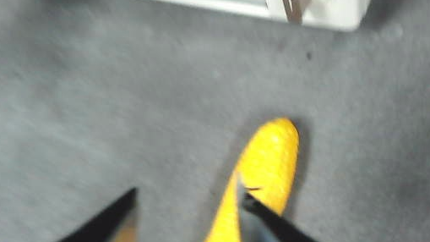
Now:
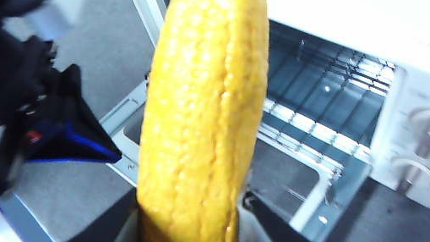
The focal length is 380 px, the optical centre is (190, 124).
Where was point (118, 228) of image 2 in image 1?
on the gripper
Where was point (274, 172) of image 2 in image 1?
[165, 51]
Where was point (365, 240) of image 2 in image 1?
[282, 100]
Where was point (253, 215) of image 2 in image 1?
on the gripper
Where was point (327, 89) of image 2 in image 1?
out of view
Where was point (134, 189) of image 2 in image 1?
moved
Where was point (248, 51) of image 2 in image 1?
moved
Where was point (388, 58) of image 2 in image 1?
out of view
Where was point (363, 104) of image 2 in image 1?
out of view
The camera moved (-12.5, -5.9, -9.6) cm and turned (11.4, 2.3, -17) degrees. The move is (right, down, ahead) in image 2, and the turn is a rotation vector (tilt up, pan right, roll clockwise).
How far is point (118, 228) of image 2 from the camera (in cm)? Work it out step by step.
Match in image 1: it moves with the camera, so can't triangulate
Depth ≈ 8.7 cm
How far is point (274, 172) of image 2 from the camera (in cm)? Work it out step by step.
Match in image 1: (165, 51)
Lens distortion: small
With the camera's turn undone = (165, 51) rotated by (-11.4, -2.3, 17) degrees = (161, 120)
Disparity in x = 161 − 274 = -113 px
Pixels from centre = 161 − 190 = -29 px
Depth = (focal length × move right − pixels from centre × move ahead) ÷ disparity = (380 × (-12.5) − (-29) × (-9.6)) ÷ (-113) = (-4750 − 278.4) ÷ (-113) = -5028.4 ÷ (-113) = 44.5 cm
